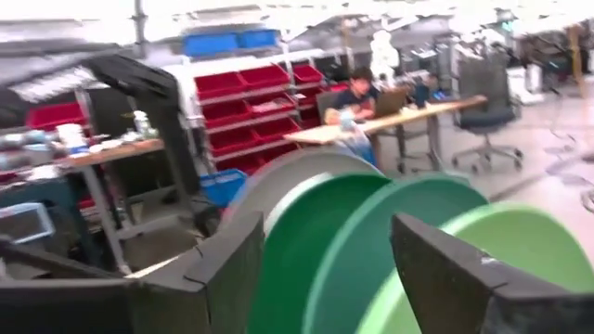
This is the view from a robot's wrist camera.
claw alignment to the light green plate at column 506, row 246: Right by 11.1 cm and down by 4.8 cm
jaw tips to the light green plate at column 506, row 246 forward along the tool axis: 5.0 cm
